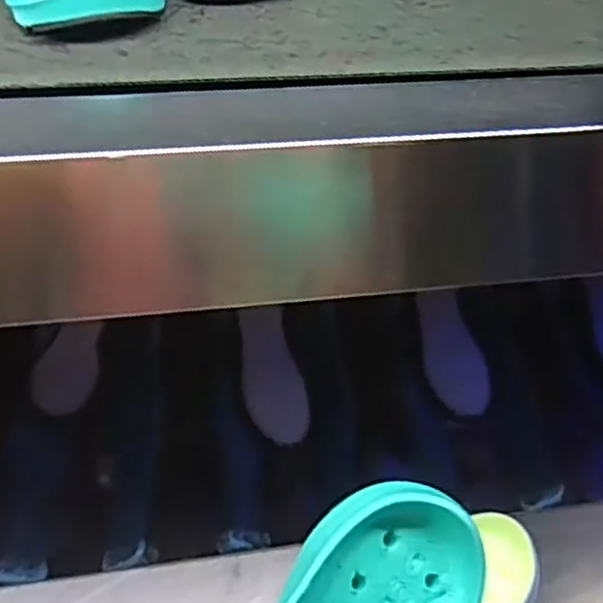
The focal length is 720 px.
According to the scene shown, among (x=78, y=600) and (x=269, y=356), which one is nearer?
(x=78, y=600)

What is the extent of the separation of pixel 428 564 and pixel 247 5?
284 mm

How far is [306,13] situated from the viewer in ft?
1.187

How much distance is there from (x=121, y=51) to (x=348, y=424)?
484mm

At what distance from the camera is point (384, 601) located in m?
0.297

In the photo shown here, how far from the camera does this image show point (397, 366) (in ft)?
2.551

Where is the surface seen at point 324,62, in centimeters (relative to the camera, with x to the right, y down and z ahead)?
(1.1, -11.2, 33.0)

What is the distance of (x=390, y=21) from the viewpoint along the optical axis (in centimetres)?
35.9

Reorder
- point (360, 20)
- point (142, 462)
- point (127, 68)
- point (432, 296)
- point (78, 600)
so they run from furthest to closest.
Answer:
point (432, 296), point (142, 462), point (78, 600), point (360, 20), point (127, 68)

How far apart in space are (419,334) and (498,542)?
25.6cm

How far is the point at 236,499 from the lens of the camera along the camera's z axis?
0.715 metres

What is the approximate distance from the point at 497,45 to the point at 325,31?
86 millimetres

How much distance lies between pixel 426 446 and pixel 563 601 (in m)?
0.213

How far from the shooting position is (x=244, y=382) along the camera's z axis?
74.4 cm

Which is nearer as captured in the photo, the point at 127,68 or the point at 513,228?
the point at 127,68

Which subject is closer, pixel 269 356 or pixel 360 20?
pixel 360 20

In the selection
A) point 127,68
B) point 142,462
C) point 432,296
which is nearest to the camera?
point 127,68

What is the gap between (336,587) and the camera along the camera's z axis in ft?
0.963

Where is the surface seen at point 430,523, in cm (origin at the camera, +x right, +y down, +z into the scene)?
(5.5, 9.4, 30.7)

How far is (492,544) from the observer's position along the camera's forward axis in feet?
1.845

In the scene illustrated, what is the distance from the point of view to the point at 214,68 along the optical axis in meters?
0.326

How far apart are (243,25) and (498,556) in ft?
1.426

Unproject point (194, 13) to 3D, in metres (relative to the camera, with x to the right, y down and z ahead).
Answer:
(-0.054, -0.146, 0.359)
